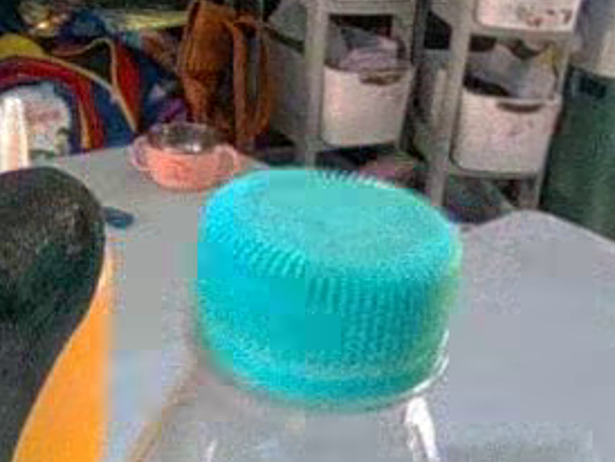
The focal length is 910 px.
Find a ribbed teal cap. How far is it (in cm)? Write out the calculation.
Pixel: (326, 285)
Edges: (197, 278), (454, 303)
Span in pixels = sqrt((454 - 197)^2 + (303 - 278)^2) = 258 px
True span ≈ 2.7 cm
Depth = focal length * true span / span in pixels = 910 * 2.7 / 258 = 9.5 cm
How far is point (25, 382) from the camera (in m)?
0.083
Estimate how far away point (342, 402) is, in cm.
9.4
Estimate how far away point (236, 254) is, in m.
0.091
